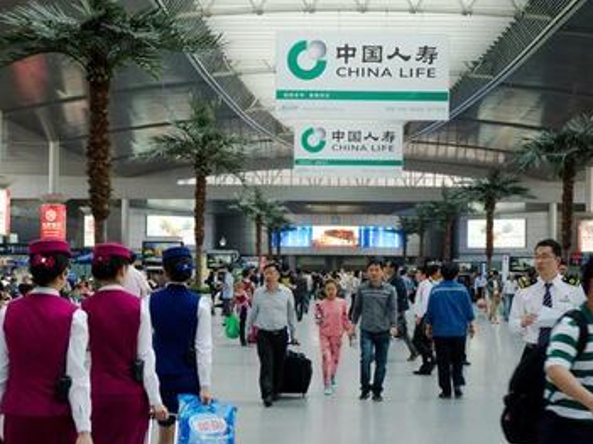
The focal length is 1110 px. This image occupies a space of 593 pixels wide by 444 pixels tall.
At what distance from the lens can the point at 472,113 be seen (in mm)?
51520

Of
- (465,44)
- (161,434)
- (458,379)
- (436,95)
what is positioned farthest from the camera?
(465,44)

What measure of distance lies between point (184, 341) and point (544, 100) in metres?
39.5

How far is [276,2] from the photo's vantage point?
32.2 meters

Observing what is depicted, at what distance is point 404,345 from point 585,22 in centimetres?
1037

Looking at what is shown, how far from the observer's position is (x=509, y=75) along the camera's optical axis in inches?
1532

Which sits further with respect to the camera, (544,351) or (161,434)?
(161,434)

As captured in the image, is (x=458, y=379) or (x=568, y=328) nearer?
(x=568, y=328)

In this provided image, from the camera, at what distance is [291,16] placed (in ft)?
110

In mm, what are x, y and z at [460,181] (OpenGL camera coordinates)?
(11239, 2745, -77310)

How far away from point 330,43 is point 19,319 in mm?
13964

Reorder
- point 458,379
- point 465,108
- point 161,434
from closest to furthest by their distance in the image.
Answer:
point 161,434, point 458,379, point 465,108

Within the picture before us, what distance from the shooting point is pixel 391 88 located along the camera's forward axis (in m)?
18.4

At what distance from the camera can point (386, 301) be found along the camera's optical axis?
13.7m

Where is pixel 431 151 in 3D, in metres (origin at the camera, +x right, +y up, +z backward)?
(8.54, 4.46, -71.33)

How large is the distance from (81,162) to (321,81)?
5191 cm

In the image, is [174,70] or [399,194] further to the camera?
[399,194]

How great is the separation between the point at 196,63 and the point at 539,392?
32481 mm

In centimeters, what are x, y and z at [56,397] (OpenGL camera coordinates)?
(-105, -77, -478)

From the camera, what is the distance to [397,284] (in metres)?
22.4

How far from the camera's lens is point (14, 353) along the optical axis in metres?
4.84

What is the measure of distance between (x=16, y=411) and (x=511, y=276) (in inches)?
1945

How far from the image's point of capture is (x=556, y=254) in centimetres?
851
